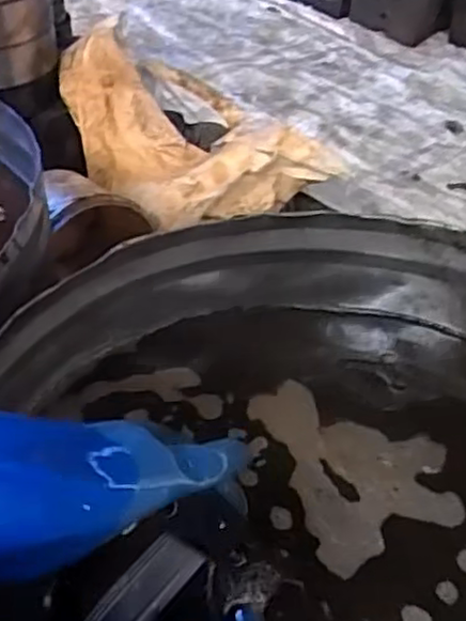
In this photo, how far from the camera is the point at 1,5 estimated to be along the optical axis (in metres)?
0.933

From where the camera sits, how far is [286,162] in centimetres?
95.3

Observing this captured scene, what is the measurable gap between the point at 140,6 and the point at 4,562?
1.429 meters

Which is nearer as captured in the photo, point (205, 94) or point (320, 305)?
point (320, 305)

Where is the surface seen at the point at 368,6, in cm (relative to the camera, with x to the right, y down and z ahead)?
(26.5, -59.8, 147.7)

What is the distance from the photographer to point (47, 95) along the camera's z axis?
1.131 metres

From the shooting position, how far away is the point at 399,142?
129.3 cm

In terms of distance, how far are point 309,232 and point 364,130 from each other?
75.4 centimetres

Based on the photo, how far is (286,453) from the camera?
21.66 inches

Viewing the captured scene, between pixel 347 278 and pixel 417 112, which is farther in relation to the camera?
pixel 417 112

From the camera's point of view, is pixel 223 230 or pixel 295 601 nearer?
pixel 295 601

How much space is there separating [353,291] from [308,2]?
105.9 centimetres

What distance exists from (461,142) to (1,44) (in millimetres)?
770

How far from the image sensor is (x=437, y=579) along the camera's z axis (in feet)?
1.619

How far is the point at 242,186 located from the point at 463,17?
74.0 centimetres

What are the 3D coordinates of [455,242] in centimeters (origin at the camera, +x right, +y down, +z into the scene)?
(17.5, -5.4, 59.4)

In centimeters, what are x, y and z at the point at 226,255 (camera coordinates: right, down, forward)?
(-0.6, -4.4, 60.0)

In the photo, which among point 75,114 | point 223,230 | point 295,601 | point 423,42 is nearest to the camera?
point 295,601

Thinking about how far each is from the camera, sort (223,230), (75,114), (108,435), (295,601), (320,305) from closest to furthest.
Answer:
(108,435), (295,601), (223,230), (320,305), (75,114)

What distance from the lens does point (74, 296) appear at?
1.773 feet

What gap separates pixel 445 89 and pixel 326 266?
34.70 inches

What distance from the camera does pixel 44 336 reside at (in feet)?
1.745

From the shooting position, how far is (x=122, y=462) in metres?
0.338
